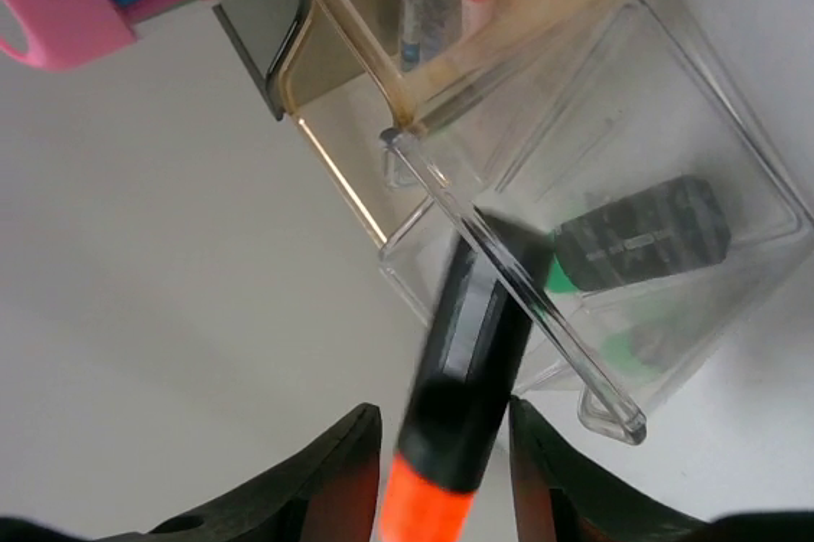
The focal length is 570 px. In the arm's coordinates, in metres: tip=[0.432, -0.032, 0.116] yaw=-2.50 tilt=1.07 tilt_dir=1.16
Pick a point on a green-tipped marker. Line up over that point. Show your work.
Green-tipped marker: at (635, 241)
Spot straight below the gripper: (444, 410)
Error right in the picture: about -0.012 m (as if seen from straight overhead; perspective puts the point's pixel right of the landing spot)
Error up in the picture: about -0.006 m (as if seen from straight overhead; perspective puts the point's pixel above the landing spot)
Picture right, in the arm's axes = (cos(yaw), sin(yaw)) = (cos(-2.50), sin(-2.50)) = (-0.801, -0.598)
Picture up, in the arm's axes = (-sin(yaw), cos(yaw)) = (0.598, -0.801)
Move = error right * picture right + error up * picture up = -0.012 * (-0.801, -0.598) + (-0.006) * (0.598, -0.801) = (0.006, 0.012) m
Goal = tip + move = (0.432, -0.032) + (0.006, 0.012) = (0.438, -0.020) m
Distance to move = sqrt(0.006^2 + 0.012^2) = 0.013 m
Lined up before the move (within 0.02 m)? 0.013 < 0.02, so yes
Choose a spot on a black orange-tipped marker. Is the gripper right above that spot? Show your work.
Black orange-tipped marker: at (459, 382)
Spot straight below the gripper: (444, 410)
Error right in the picture: about -0.001 m
Error up in the picture: about 0.015 m
Picture right, in the arm's axes = (cos(yaw), sin(yaw)) = (cos(-2.50), sin(-2.50)) = (-0.801, -0.598)
Picture up, in the arm's axes = (-sin(yaw), cos(yaw)) = (0.598, -0.801)
Move = error right * picture right + error up * picture up = -0.001 * (-0.801, -0.598) + 0.015 * (0.598, -0.801) = (0.010, -0.011) m
Goal = tip + move = (0.432, -0.032) + (0.010, -0.011) = (0.442, -0.043) m
Distance to move = sqrt(0.010^2 + (-0.011)^2) = 0.015 m
Lined up (within 0.02 m)? 0.015 < 0.02, so yes
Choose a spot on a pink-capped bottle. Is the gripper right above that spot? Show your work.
Pink-capped bottle: at (58, 23)
Spot straight below the gripper: (444, 410)
Error right in the picture: about -0.178 m
Error up in the picture: about -0.004 m
Picture right, in the arm's axes = (cos(yaw), sin(yaw)) = (cos(-2.50), sin(-2.50)) = (-0.801, -0.598)
Picture up, in the arm's axes = (-sin(yaw), cos(yaw)) = (0.598, -0.801)
Move = error right * picture right + error up * picture up = -0.178 * (-0.801, -0.598) + (-0.004) * (0.598, -0.801) = (0.140, 0.110) m
Goal = tip + move = (0.432, -0.032) + (0.140, 0.110) = (0.572, 0.078) m
Distance to move = sqrt(0.140^2 + 0.110^2) = 0.178 m
Lined up (within 0.02 m)? 0.178 >= 0.02, so no
